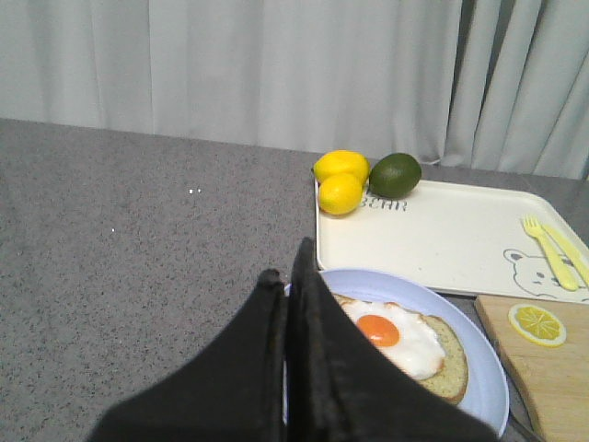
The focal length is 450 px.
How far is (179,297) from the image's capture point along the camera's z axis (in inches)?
18.86

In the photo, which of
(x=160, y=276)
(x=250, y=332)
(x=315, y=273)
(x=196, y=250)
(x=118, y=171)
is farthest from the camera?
(x=118, y=171)

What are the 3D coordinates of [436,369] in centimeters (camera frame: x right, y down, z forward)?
(12.4, 14.9, 39.9)

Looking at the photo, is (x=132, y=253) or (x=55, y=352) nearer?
(x=55, y=352)

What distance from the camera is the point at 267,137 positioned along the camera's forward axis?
0.820m

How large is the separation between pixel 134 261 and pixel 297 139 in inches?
15.76

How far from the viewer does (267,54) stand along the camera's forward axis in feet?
2.428

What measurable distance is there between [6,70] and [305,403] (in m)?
0.869

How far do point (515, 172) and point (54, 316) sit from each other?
2.572 feet

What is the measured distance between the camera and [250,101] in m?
0.782

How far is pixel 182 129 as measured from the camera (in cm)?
80.7

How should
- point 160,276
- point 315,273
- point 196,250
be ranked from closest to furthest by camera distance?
1. point 315,273
2. point 160,276
3. point 196,250

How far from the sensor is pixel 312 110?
792mm

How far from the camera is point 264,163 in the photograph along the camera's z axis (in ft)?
2.518

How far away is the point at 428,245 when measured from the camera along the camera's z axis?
2.009 ft

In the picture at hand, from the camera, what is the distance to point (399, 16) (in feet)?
2.309

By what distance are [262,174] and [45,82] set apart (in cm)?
39.9

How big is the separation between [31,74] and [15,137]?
0.110 metres

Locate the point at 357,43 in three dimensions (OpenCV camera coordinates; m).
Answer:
(0.100, -0.252, 0.728)

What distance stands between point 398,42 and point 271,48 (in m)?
0.205

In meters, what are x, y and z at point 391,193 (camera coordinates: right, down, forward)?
(0.147, -0.010, 0.687)

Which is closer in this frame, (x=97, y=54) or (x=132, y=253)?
(x=132, y=253)

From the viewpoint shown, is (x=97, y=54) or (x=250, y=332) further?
(x=97, y=54)
